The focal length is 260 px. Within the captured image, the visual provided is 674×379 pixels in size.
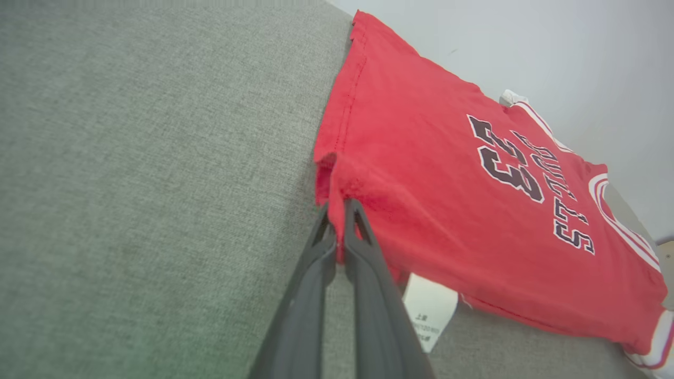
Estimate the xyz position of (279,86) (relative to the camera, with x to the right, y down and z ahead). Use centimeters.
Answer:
(-3.9, -7.8, 17.0)

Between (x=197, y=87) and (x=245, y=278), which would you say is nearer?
(x=245, y=278)

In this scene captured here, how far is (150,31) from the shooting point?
149mm

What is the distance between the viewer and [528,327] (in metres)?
0.170

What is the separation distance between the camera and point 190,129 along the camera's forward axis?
12.9cm

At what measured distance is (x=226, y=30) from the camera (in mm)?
179

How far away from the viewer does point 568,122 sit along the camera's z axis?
61.9cm

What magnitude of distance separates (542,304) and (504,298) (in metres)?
0.039

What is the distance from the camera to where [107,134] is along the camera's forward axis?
112mm

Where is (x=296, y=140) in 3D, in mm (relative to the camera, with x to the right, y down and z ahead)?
(-25, -36, 153)

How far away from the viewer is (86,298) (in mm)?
86

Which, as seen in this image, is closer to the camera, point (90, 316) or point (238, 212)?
point (90, 316)

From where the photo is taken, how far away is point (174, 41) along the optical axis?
6.02 inches

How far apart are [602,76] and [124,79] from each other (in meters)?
0.839

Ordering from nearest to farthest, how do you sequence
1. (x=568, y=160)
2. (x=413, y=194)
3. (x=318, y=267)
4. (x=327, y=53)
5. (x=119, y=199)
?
1. (x=318, y=267)
2. (x=119, y=199)
3. (x=413, y=194)
4. (x=327, y=53)
5. (x=568, y=160)

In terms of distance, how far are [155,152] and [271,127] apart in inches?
2.40

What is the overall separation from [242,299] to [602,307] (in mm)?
294

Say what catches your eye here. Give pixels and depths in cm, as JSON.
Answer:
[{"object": "red cloth", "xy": [420, 173], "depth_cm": 18.4}]
